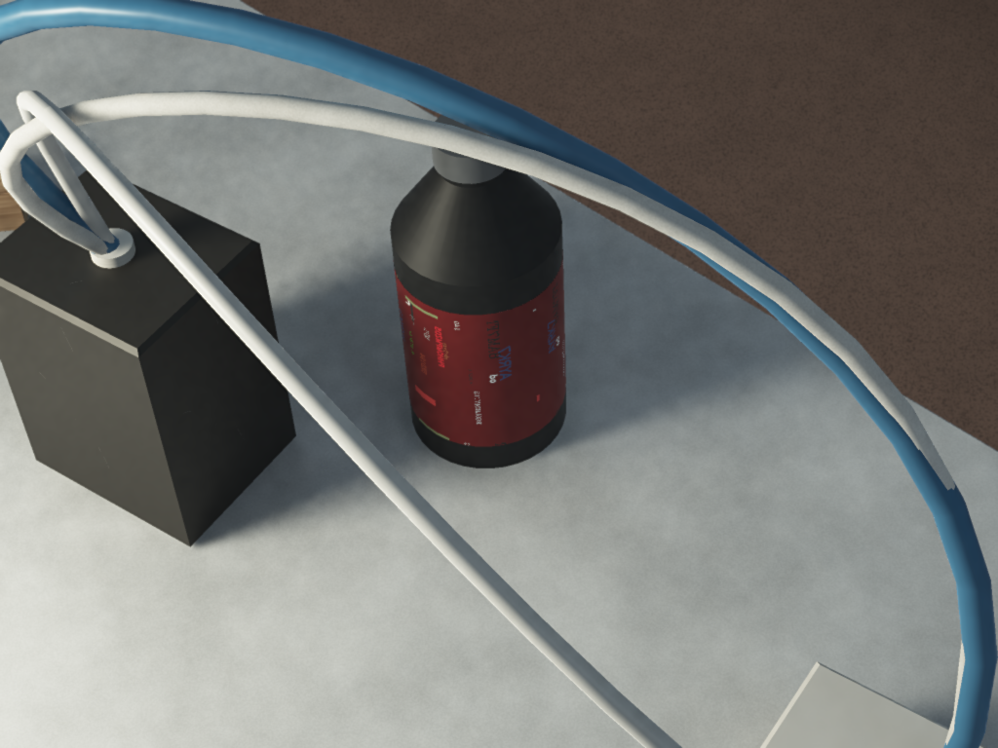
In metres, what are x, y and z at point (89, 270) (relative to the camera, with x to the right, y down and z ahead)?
(-0.159, -0.040, 0.725)

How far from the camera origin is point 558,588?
76.2 centimetres

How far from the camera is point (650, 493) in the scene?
2.604 feet

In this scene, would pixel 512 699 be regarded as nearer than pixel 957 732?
No

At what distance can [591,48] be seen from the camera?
198.0 cm

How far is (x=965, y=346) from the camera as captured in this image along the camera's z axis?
167.2 cm

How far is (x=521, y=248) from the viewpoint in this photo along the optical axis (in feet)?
2.379

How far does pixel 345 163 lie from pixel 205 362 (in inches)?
9.28

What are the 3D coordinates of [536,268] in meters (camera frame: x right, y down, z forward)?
(0.015, -0.041, 0.730)

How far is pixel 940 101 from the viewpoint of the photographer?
1898 millimetres

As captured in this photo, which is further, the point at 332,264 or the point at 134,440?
the point at 332,264

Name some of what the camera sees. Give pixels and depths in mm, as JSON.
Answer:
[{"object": "bottle", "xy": [481, 310], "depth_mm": 733}]

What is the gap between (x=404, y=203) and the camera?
744 mm

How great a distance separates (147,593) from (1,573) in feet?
0.211

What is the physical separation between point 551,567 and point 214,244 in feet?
0.624

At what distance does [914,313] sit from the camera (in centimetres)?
170.2

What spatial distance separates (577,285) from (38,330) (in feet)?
0.867

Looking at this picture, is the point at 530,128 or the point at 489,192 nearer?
the point at 530,128
